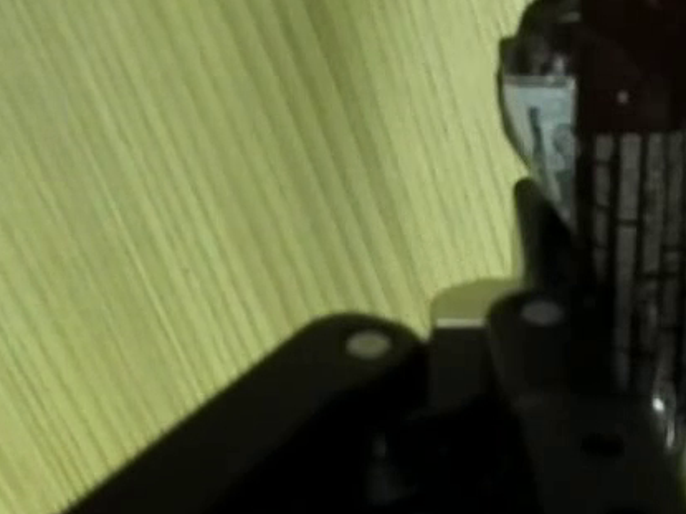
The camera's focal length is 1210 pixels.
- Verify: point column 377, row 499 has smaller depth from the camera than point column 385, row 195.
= Yes.
